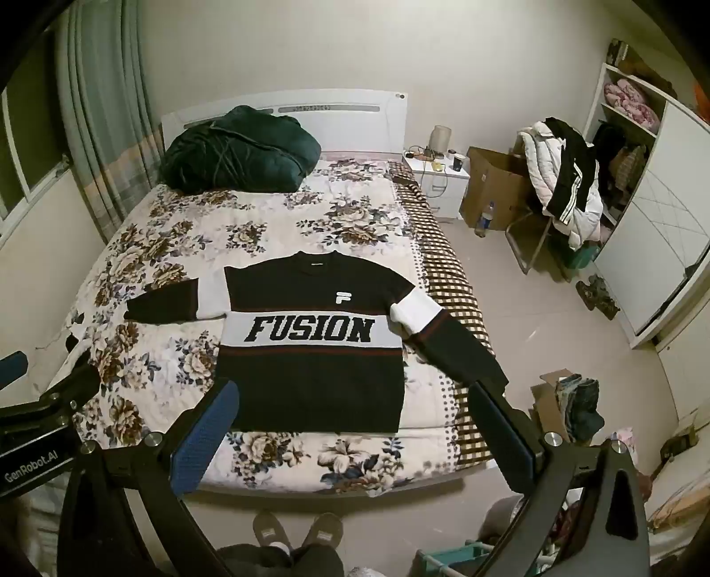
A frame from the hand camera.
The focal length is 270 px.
Operator: What's the depth of the floral quilt seen at x=147, y=369 in this frame? Answer in a sentence.
Robot: The floral quilt seen at x=147, y=369 lies at roughly 25.6 inches from the camera.
Operator: What's the depth of the spot at pixel x=183, y=237 in this frame? Answer in a sentence.
Robot: The spot at pixel x=183, y=237 lies at roughly 40.0 inches from the camera.
Operator: What's the depth of the spot at pixel x=231, y=144 in this frame? Answer in a sentence.
Robot: The spot at pixel x=231, y=144 lies at roughly 46.0 inches from the camera.
Operator: What's the depth of the spot at pixel x=422, y=402 in this frame? Answer in a sentence.
Robot: The spot at pixel x=422, y=402 lies at roughly 25.6 inches from the camera.
Operator: What's the depth of the spot at pixel x=277, y=231 in this frame? Answer in a sentence.
Robot: The spot at pixel x=277, y=231 lies at roughly 41.9 inches from the camera.
Operator: What's the depth of the spot at pixel x=444, y=272 in this frame? Answer in a sentence.
Robot: The spot at pixel x=444, y=272 lies at roughly 37.2 inches from the camera.
